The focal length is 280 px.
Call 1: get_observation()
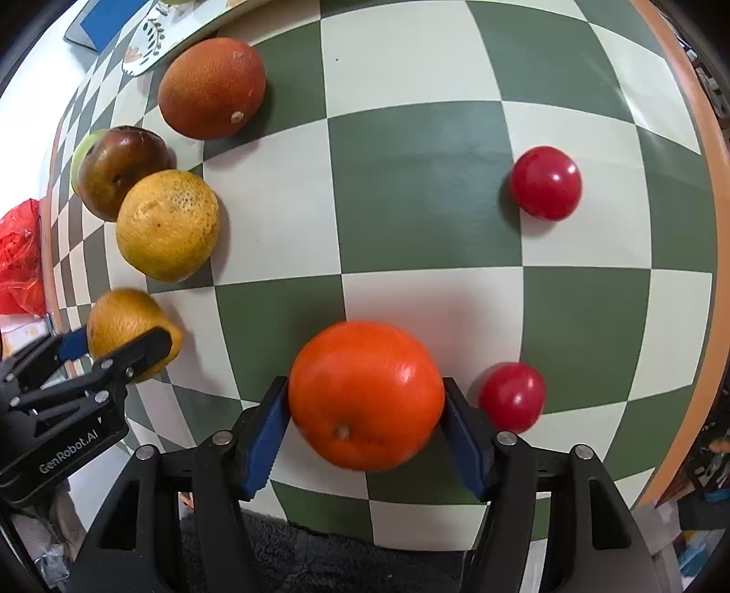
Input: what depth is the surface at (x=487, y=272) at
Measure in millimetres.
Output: 119
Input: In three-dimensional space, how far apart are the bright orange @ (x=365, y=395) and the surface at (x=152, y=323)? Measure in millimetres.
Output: 119
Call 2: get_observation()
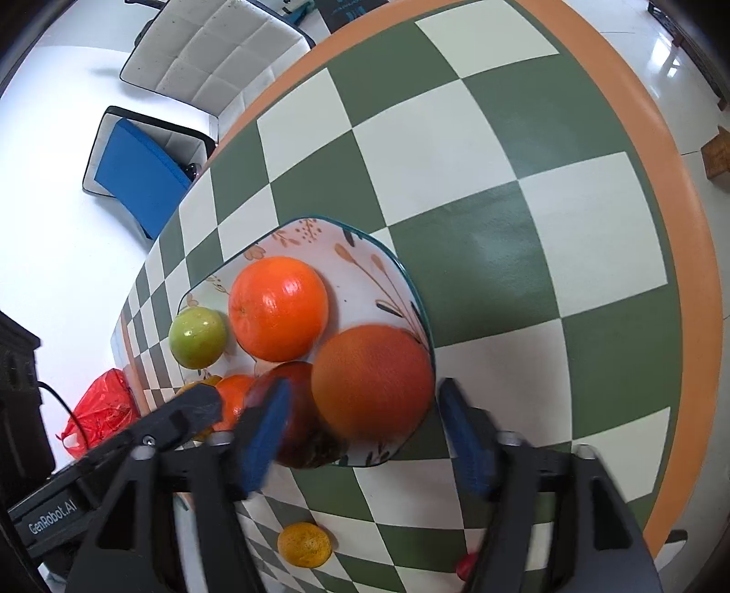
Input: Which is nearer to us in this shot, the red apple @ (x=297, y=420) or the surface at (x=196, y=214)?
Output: red apple @ (x=297, y=420)
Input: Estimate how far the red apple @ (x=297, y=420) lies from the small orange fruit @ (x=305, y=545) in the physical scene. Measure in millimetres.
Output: 180
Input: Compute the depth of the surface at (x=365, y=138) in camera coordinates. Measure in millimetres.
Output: 154
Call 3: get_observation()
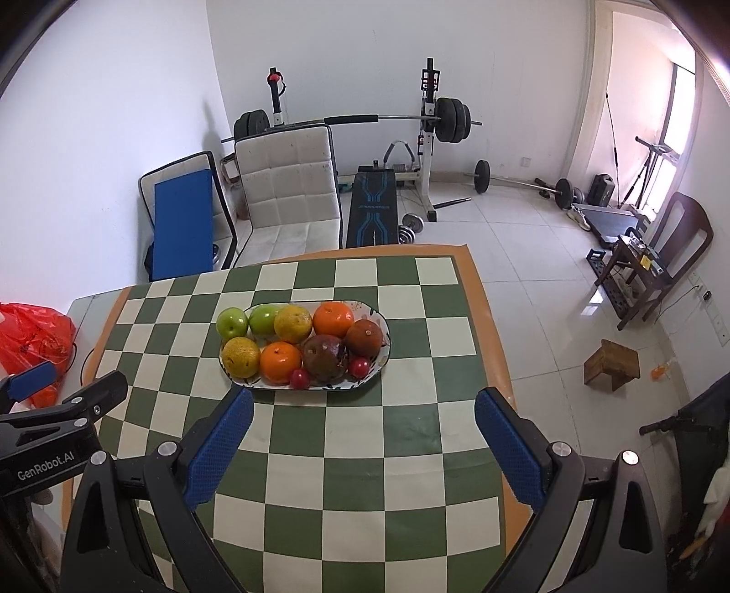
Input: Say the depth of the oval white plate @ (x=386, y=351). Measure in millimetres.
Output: 401
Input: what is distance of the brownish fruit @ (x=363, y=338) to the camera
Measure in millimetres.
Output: 378
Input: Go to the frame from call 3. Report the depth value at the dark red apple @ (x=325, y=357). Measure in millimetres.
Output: 358
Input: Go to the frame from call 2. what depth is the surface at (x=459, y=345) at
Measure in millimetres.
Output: 146
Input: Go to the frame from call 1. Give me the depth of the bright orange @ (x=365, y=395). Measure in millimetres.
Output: 85
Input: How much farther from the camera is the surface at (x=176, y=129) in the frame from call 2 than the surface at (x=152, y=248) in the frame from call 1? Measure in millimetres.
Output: 523
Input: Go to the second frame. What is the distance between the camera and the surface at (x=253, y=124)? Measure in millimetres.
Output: 199
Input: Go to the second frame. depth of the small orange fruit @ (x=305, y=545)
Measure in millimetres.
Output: 194
